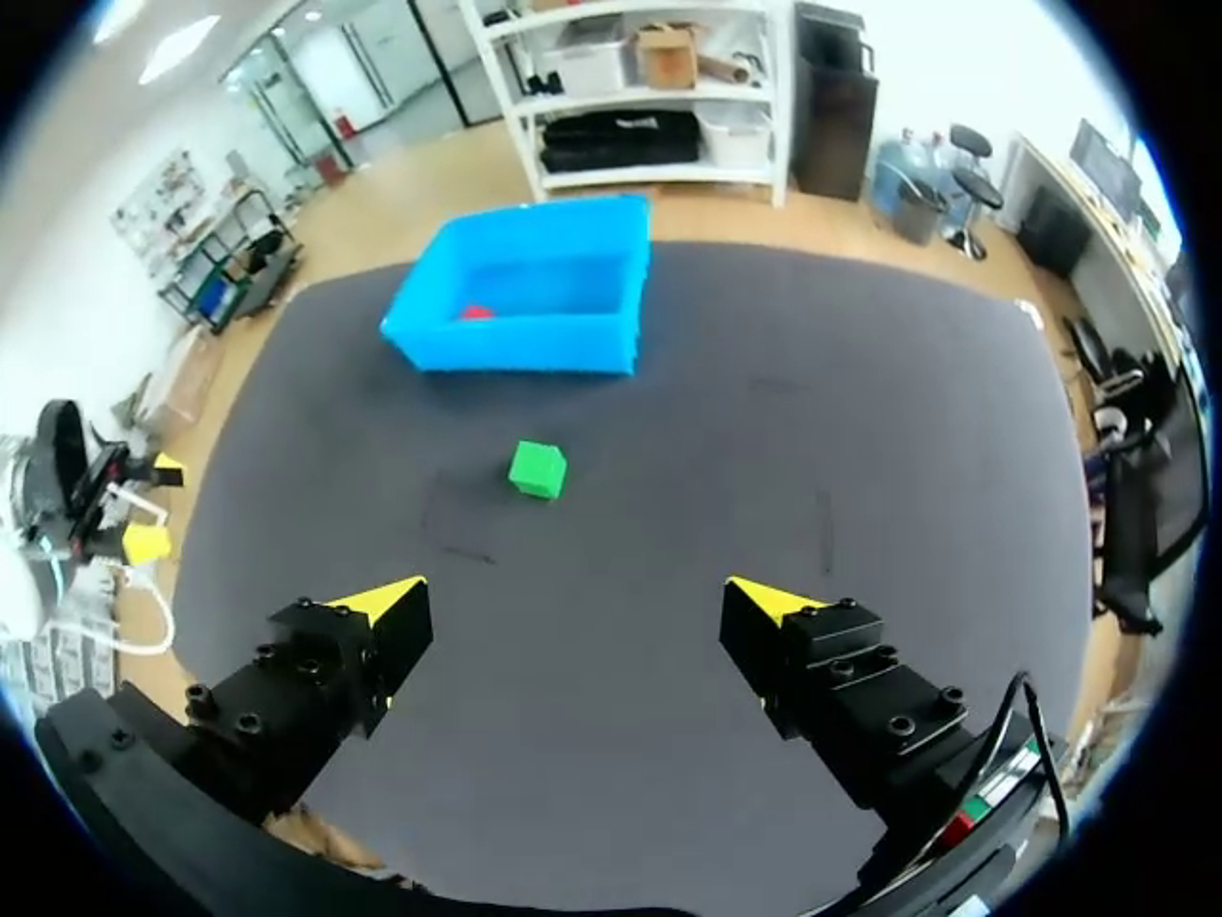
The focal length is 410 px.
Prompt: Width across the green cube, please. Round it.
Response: 4 centimetres

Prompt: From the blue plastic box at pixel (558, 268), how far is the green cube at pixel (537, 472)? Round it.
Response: 24 centimetres

